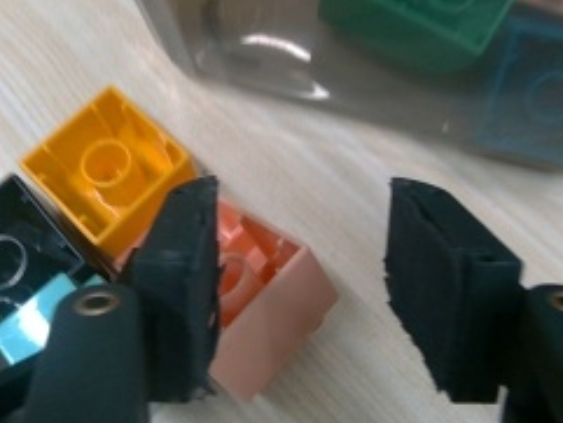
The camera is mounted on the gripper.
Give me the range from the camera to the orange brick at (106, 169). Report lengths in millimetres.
It's 130 millimetres away.
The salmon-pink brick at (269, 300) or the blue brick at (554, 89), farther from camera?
the blue brick
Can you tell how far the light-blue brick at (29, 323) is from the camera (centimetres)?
I'd estimate 10.3 centimetres.
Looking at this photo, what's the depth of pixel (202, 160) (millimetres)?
Its depth is about 151 millimetres.
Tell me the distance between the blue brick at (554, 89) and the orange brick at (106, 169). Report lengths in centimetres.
Approximately 11.7 centimetres.
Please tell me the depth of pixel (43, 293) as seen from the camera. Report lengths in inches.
About 4.2 inches from the camera.
